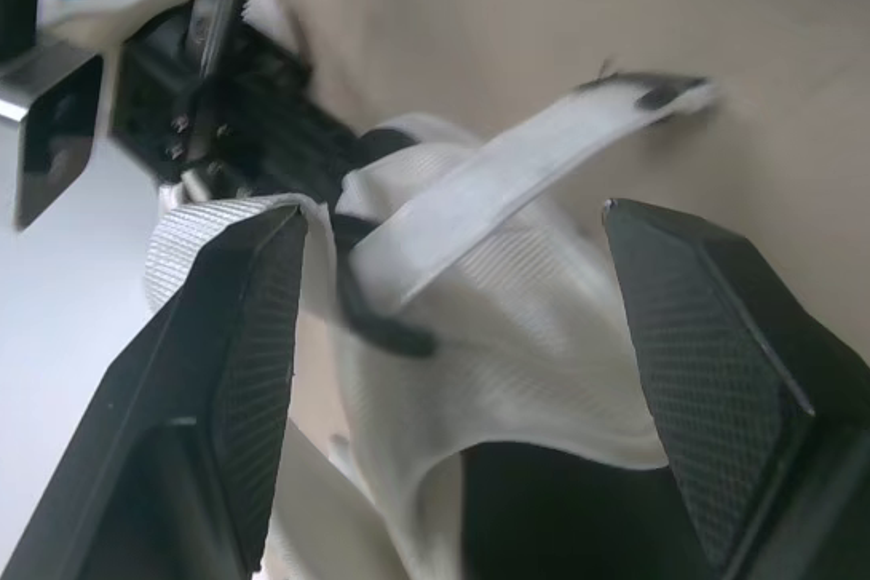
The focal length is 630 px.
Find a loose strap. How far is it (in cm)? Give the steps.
Pixel: (529, 160)
Endpoints: (360, 278), (668, 74)
Size in the image = √((668 − 360)² + (278 − 74)²) = 369 px
Actual size ≈ 6.8 cm
Distance from the camera = focal length × actual size ÷ size in the image = 630 × 6.8 ÷ 369 = 11.6 cm
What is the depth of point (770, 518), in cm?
6.1
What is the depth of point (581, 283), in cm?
12.7
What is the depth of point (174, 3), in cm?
19.8
